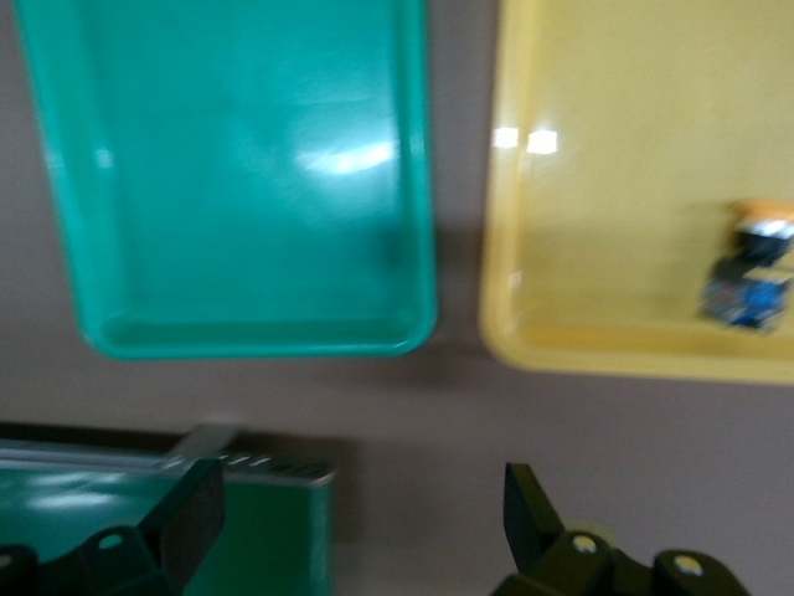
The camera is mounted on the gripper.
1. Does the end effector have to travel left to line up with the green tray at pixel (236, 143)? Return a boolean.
true
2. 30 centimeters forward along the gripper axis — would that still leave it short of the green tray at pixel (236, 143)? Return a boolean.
false
